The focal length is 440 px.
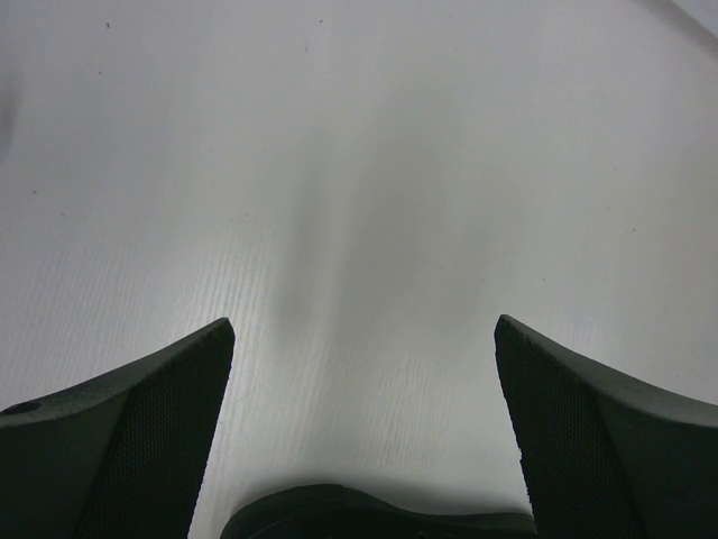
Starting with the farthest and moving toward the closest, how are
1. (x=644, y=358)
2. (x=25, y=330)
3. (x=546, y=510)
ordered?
(x=644, y=358)
(x=25, y=330)
(x=546, y=510)

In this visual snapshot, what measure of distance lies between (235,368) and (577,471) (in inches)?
10.20

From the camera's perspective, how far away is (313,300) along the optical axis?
1.045 feet

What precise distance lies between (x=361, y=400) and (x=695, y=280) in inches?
11.80

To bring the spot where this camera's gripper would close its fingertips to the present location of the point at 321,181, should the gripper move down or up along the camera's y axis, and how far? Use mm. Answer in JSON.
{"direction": "up", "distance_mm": 84}

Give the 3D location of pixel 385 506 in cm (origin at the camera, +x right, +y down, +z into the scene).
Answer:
(1.4, 16.6, 30.9)

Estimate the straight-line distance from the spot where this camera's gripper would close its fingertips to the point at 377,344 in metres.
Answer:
0.180

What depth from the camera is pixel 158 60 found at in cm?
30.6

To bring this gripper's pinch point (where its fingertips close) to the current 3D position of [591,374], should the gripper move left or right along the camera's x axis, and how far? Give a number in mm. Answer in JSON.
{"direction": "right", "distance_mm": 50}

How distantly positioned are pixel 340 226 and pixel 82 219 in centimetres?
17.6

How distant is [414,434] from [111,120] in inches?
12.22

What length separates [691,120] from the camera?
0.372 meters

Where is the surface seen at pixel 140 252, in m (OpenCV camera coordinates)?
(-0.155, -0.013, 0.301)

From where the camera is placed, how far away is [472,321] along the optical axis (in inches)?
13.28

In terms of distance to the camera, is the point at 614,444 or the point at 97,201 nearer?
the point at 614,444

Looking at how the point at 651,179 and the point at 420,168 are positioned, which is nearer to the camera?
the point at 420,168

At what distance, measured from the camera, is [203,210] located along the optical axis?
0.308 metres

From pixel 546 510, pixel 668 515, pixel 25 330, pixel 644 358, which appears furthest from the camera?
pixel 644 358

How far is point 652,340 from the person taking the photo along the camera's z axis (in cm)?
36.2

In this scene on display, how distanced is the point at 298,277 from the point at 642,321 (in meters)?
0.283

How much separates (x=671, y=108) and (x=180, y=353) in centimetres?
43.2

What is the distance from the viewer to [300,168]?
0.319 m

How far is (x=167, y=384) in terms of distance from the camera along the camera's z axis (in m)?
0.100

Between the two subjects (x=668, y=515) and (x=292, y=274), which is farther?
(x=292, y=274)

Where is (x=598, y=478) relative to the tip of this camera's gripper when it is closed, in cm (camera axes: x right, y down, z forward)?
(4.5, 2.0, -6.8)

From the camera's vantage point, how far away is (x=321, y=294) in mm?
320

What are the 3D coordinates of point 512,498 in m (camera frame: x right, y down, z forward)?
(0.114, 0.177, 0.340)
